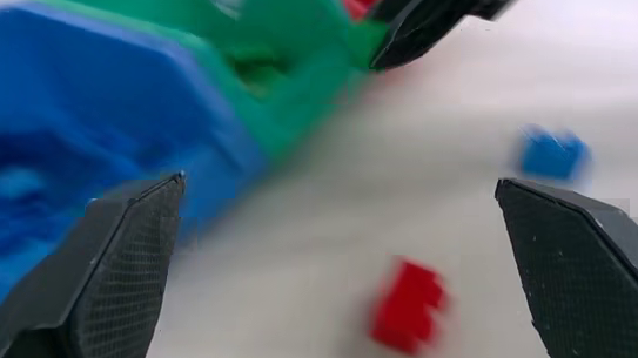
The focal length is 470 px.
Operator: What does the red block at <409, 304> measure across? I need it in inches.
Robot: About 0.9 in across.
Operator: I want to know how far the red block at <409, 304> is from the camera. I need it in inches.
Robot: 7.1 in from the camera.
